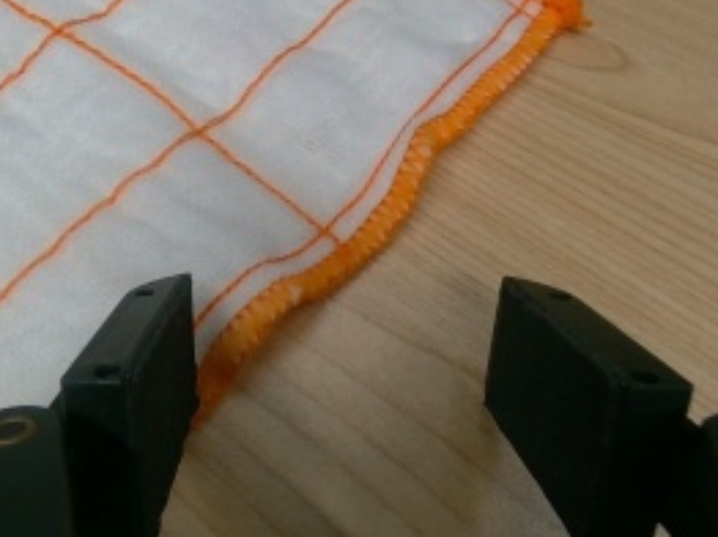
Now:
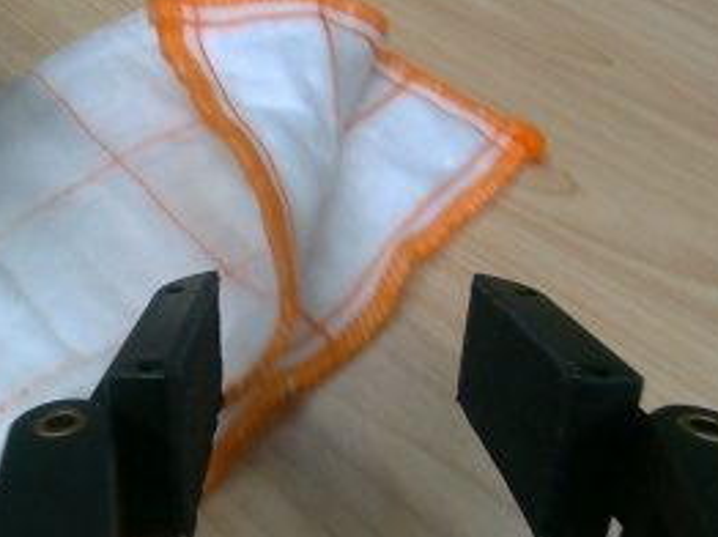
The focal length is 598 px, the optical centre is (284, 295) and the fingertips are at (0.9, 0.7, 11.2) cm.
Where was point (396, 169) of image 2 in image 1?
[408, 44]
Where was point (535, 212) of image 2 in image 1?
[579, 91]
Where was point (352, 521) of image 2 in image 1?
[374, 456]
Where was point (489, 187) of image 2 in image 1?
[520, 62]
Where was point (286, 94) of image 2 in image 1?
out of view
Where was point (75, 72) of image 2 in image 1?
out of view
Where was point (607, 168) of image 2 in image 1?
[661, 37]
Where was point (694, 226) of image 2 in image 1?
out of view
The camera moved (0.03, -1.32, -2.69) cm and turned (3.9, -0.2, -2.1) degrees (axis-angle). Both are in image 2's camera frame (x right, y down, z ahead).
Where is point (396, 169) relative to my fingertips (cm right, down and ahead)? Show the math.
Match in image 1: (408, 44)
Lens distortion: small
With the camera's turn undone = (408, 44) rotated by (-3.9, 0.2, 2.1) degrees = (415, 95)
Parallax in y = 95 - 169 = -74 px
Pixels from centre = 95 - 295 = -200 px
Depth = (focal length * move down - pixels from centre * move ahead) / parallax = (598 * (-1.32) - (-200) * (-2.69)) / (-74) = (-789.36 - 538) / (-74) = -1327.36 / (-74) = 17.9 cm
Right of the camera = (x - centre x) * depth / focal length = (396 - 284) * 17.9 / 598 = 3.4 cm
Down from the camera = (y - centre y) * depth / focal length = (169 - 295) * 17.9 / 598 = -3.8 cm
Offset = (right, down, depth) - fingertips = (3.4, -3.8, 17.9) - (0.9, 0.7, 11.2) = (2.5, -4.5, 6.7) cm
Between the fingers? no
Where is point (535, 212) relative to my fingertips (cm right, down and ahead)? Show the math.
Match in image 1: (579, 91)
Lens distortion: small
With the camera's turn undone = (579, 91) rotated by (-3.9, 0.2, 2.1) degrees = (582, 146)
Parallax in y = 146 - 212 = -66 px
Pixels from centre = 146 - 295 = -149 px
Depth = (focal length * move down - pixels from centre * move ahead) / parallax = (598 * (-1.32) - (-149) * (-2.69)) / (-66) = (-789.36 - 400.81) / (-66) = -1190.17 / (-66) = 18.0 cm
Right of the camera = (x - centre x) * depth / focal length = (535 - 284) * 18.0 / 598 = 7.6 cm
Down from the camera = (y - centre y) * depth / focal length = (212 - 295) * 18.0 / 598 = -2.5 cm
Offset = (right, down, depth) - fingertips = (7.6, -2.5, 18.0) - (0.9, 0.7, 11.2) = (6.7, -3.2, 6.8) cm
Between the fingers? no
